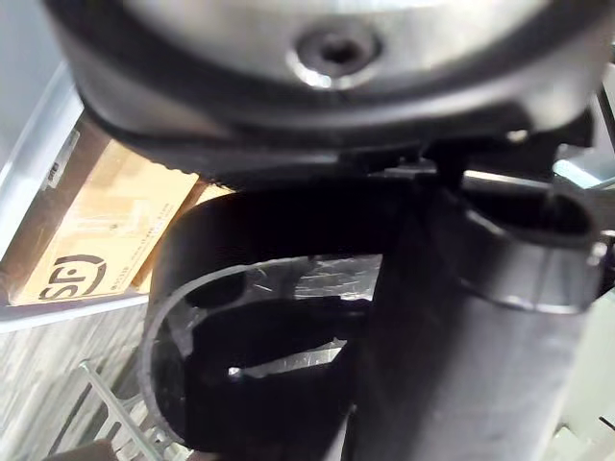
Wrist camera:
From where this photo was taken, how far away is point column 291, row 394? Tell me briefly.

Estimated at 15.0 cm.

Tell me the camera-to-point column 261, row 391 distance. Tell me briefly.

I'd estimate 15.1 cm.

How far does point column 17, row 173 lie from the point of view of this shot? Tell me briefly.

27.4 cm.

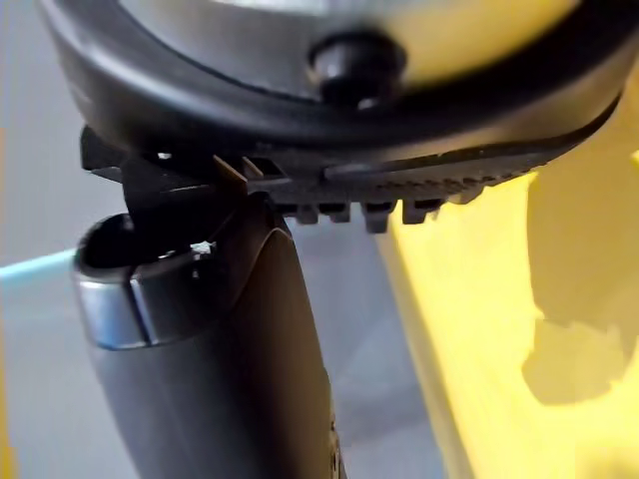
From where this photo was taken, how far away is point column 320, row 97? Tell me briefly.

Estimated at 5.6 cm.

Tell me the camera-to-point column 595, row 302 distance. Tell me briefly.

I'd estimate 12.4 cm.

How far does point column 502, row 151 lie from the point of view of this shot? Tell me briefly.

6.5 cm.

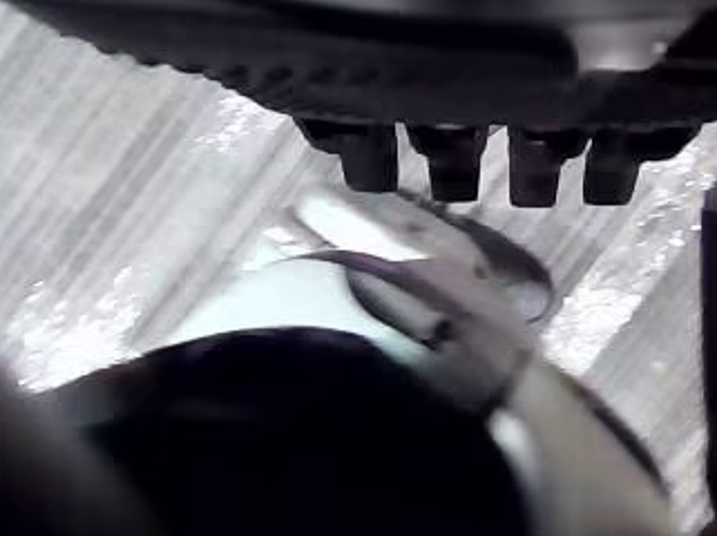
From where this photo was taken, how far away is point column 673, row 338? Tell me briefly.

Estimated at 61.5 cm.

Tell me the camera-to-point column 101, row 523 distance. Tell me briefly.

I'd estimate 9.0 cm.

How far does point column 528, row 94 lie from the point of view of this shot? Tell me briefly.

6.3 cm.

